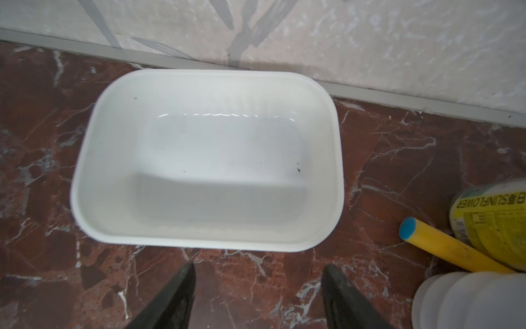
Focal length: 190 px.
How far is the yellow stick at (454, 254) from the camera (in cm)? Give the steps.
Real span: about 2.2 cm
Edges: (451, 262), (461, 242)
Apparent span = sqrt((461 - 451)^2 + (262 - 242)^2) = 22 px
Depth = focal length * real span / apparent span = 190 * 2.2 / 22 = 19.0 cm
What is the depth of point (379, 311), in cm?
19.5
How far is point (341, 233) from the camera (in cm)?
21.6
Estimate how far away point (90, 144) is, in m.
0.181
